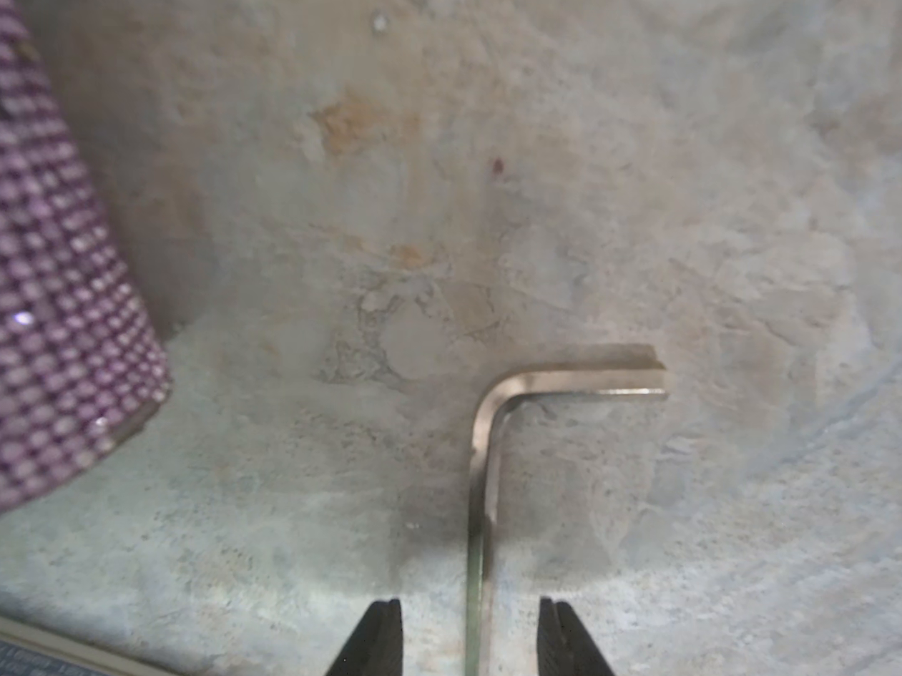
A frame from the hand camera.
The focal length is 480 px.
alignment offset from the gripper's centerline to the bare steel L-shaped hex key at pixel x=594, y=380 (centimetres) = right: 1.9, then up: 4.6
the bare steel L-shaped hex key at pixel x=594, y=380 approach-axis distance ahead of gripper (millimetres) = 7
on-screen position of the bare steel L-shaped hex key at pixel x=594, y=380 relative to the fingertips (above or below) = above
